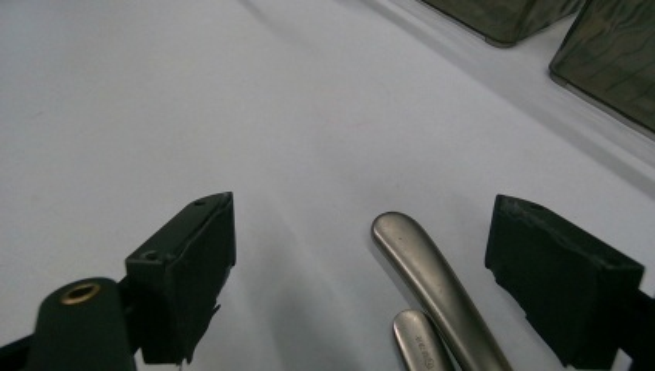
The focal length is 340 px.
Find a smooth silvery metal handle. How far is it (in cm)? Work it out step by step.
Pixel: (403, 241)
Edge pixels: (424, 307), (459, 282)
Size in the image = √((459 - 424)² + (307 - 282)²) = 43 px
Real size ≈ 1.5 cm
Depth = focal length · real size / size in the image = 340 · 1.5 / 43 = 11.9 cm
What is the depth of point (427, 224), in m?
0.13
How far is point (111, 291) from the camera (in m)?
0.06
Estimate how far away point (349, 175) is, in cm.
14.3
